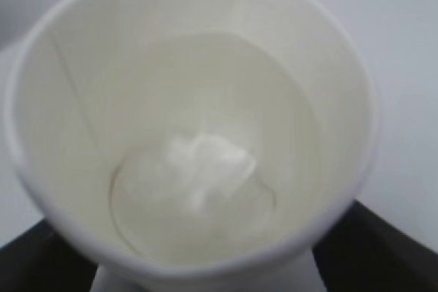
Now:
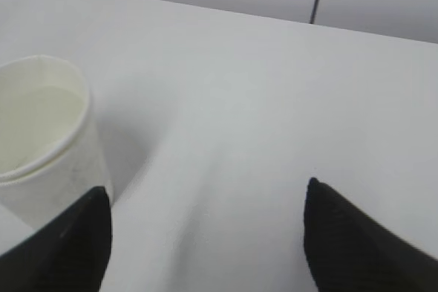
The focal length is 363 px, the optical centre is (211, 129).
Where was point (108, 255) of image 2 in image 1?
on the gripper
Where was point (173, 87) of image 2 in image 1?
[367, 68]
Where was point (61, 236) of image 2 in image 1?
on the gripper
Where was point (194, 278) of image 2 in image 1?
out of view
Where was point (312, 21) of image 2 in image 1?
out of view
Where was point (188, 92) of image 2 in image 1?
[392, 82]
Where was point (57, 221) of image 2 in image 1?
on the gripper
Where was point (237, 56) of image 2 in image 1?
out of view
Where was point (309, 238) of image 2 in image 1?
on the gripper
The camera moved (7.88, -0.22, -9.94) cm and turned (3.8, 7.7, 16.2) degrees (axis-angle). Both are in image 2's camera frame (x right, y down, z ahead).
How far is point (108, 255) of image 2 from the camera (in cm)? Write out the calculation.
Match in image 1: it moves with the camera, so can't triangulate
Depth ≈ 11.5 cm
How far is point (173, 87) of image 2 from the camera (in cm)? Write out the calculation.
Match in image 1: (367, 68)
Lens distortion: small
Corrected for the turn = (367, 68) rotated by (-3.8, -7.7, -16.2) degrees = (293, 62)
Parallax in x = 293 - 173 = 120 px
Pixels from centre = 293 - 211 = 82 px
Depth = (focal length * move right - pixels from centre * move ahead) / parallax = (363 * 7.88 - 82 * (-9.94)) / 120 = (2860.44 - (-815.08)) / 120 = 3675.52 / 120 = 30.6 cm
